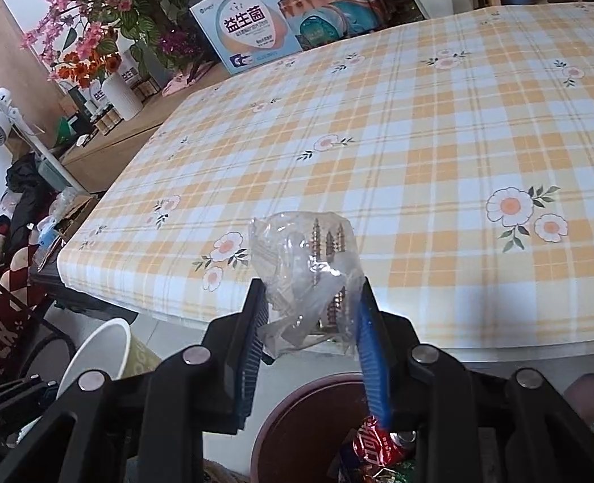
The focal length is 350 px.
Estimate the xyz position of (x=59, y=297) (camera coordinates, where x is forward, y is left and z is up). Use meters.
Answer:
(1.252, 1.021, -0.271)

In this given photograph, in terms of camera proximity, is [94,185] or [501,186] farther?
[94,185]

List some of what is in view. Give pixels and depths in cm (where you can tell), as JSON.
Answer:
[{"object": "crumpled clear plastic wrapper", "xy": [303, 272]}, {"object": "red crushed can", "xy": [374, 445], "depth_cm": 51.2}, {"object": "bowl", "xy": [104, 357]}]

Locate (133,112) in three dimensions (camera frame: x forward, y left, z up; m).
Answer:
(1.220, 0.660, 0.497)

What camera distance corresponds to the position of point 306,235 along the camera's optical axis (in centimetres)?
11.8

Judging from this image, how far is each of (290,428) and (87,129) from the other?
1.761 m

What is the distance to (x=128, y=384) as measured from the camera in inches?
3.06

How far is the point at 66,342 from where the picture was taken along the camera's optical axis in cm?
124.2

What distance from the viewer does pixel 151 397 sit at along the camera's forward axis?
0.221 ft

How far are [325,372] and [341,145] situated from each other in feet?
1.798

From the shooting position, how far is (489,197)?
0.811ft

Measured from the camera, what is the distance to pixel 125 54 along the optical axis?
1178mm

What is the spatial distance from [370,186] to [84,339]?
55.49 inches

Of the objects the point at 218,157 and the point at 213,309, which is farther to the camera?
the point at 218,157

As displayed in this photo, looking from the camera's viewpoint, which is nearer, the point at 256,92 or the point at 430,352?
the point at 430,352

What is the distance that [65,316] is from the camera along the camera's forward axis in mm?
1415

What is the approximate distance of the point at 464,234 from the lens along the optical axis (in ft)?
0.789

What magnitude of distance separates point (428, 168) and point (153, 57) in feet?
4.076
